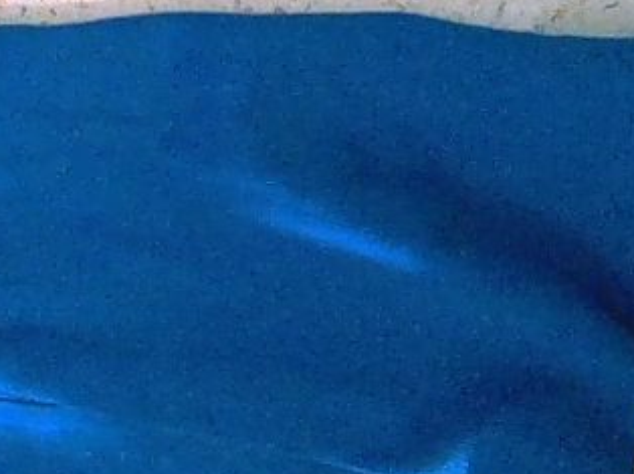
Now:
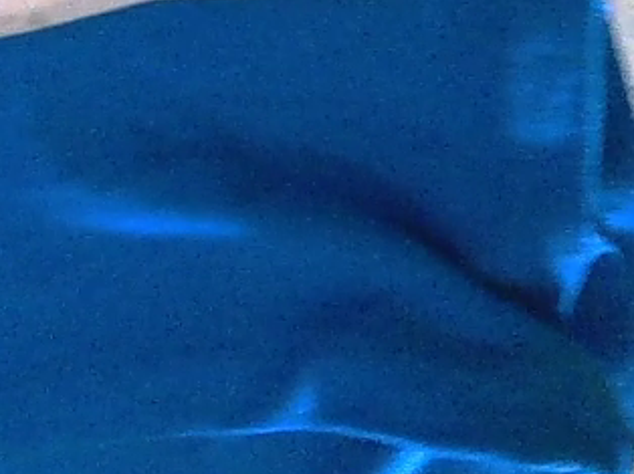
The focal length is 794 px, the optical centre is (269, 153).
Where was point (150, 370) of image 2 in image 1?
[297, 384]
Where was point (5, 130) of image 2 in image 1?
[210, 105]
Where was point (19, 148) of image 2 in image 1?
[219, 127]
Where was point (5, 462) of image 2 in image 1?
[124, 433]
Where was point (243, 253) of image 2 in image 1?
[430, 293]
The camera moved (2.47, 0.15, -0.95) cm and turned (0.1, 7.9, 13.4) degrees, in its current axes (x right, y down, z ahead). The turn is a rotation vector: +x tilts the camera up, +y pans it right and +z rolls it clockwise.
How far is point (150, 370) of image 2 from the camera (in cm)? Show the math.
In image 1: (297, 384)
Lens distortion: small
Corrected for the turn = (297, 384) rotated by (-0.1, -7.9, -13.4) degrees = (241, 385)
Shift in x = 241 - 150 = 91 px
Pixels from centre = 241 - 269 = -28 px
Depth = (focal length * move right - pixels from centre * move ahead) / shift = (794 * 2.47 - (-28) * (-0.95)) / 91 = (1961.18 - 26.6) / 91 = 1934.58 / 91 = 21.3 cm
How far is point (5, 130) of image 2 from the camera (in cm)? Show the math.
In image 1: (210, 105)
Lens distortion: small
Corrected for the turn = (210, 105) rotated by (-0.1, -7.9, -13.4) degrees = (89, 134)
Shift in x = 89 - 5 = 84 px
Pixels from centre = 89 - 269 = -180 px
Depth = (focal length * move right - pixels from centre * move ahead) / shift = (794 * 2.47 - (-180) * (-0.95)) / 84 = (1961.18 - 171) / 84 = 1790.18 / 84 = 21.3 cm
